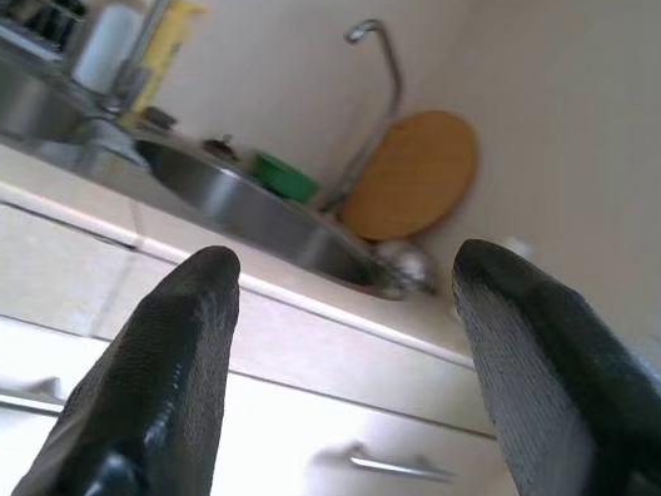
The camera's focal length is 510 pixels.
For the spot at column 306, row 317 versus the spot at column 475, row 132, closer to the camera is the spot at column 306, row 317.
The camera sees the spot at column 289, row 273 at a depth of 44 cm.
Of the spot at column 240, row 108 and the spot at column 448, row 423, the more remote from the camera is the spot at column 240, row 108.
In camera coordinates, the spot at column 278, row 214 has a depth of 84 cm.
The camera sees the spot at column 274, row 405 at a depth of 44 cm.
